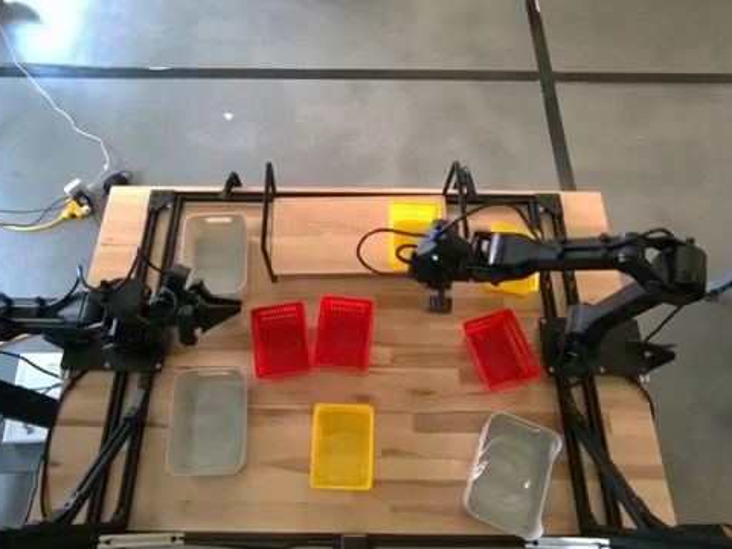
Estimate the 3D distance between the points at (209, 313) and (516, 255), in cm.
53.3
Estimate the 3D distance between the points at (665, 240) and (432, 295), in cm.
38.7
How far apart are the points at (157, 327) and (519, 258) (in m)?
0.629
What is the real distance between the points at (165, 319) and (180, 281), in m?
0.075
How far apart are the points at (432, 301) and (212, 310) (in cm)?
40.9
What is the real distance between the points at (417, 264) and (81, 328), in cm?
60.7
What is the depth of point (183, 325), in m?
0.802
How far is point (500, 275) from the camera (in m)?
0.782
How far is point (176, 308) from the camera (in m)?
0.862
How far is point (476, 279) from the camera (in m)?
0.841
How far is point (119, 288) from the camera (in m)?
0.789
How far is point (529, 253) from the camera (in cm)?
75.8
